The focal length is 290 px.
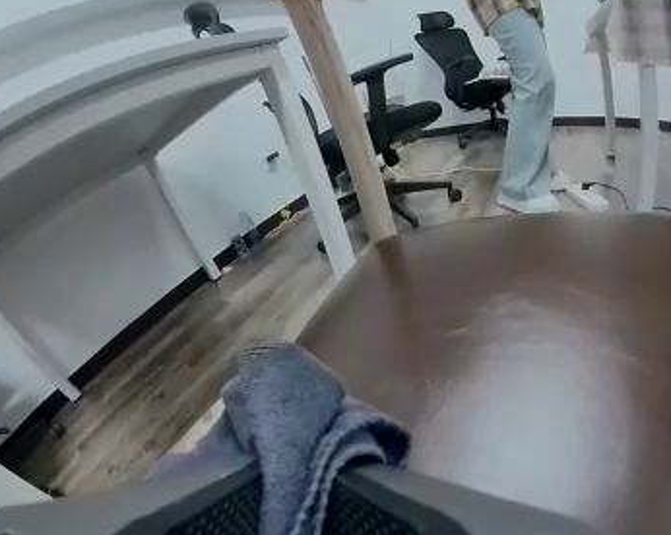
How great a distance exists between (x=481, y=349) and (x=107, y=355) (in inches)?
57.87

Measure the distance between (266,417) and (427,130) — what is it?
3.20m

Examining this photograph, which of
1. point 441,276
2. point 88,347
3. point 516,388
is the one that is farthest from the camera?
point 88,347

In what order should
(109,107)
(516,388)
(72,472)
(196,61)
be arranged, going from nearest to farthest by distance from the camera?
1. (516,388)
2. (109,107)
3. (196,61)
4. (72,472)

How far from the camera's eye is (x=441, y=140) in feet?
8.43

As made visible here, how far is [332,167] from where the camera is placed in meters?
1.17

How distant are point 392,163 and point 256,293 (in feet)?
2.70

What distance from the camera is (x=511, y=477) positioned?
0.279 ft

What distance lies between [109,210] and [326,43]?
4.274 feet

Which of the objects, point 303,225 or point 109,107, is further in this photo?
point 303,225

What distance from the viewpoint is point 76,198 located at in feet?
3.16

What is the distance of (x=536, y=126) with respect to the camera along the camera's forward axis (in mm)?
932

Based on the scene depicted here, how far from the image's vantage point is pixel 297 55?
1860mm

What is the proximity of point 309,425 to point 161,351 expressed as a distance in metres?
1.20

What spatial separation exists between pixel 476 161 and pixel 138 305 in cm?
208.0

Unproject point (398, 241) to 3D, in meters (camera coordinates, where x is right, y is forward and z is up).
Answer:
(0.057, 0.269, 0.024)

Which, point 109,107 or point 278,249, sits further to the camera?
point 278,249

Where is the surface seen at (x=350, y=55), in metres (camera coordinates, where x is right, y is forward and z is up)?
(0.150, 2.245, 1.770)

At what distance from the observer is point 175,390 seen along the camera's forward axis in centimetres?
79.9

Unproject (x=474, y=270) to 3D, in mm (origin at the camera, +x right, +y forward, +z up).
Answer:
(95, 194, 0)

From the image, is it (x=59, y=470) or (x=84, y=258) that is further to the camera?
(x=84, y=258)

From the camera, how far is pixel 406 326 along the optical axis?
17.2 centimetres

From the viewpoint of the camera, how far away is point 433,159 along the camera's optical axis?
2.07 meters
